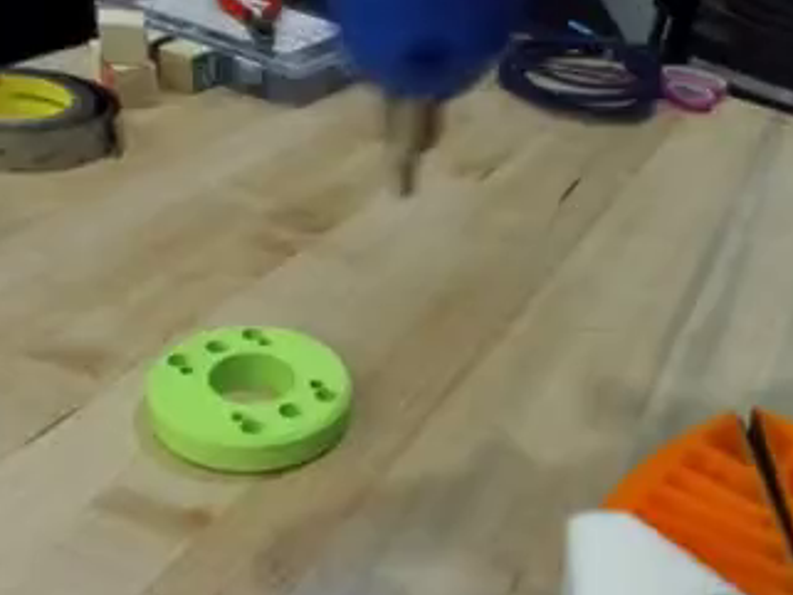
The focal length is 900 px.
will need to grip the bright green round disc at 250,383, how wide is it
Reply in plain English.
The true width of the bright green round disc at 250,383 is 84 mm.
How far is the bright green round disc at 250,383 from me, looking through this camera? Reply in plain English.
The distance between the lens and the bright green round disc at 250,383 is 422 mm.
